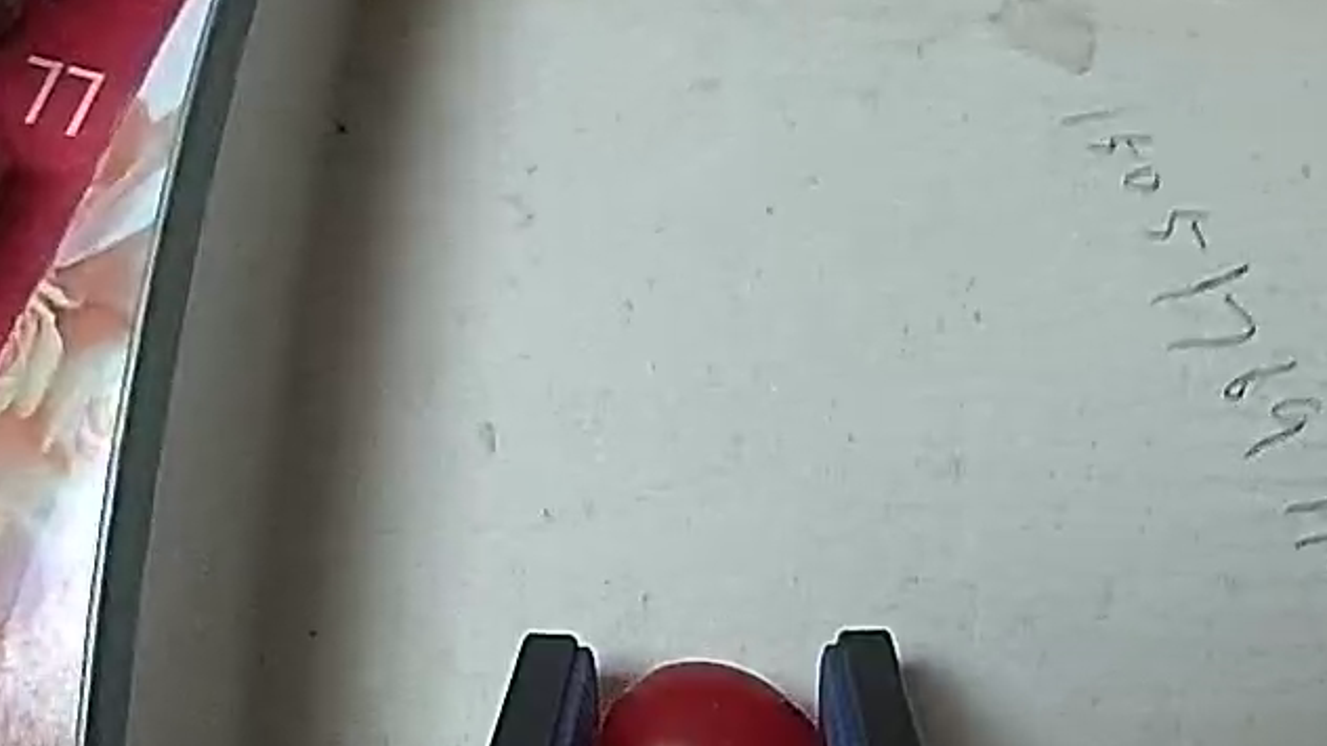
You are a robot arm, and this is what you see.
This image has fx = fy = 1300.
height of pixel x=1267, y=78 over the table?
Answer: 0.0 centimeters
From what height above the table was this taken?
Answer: 14.2 centimeters
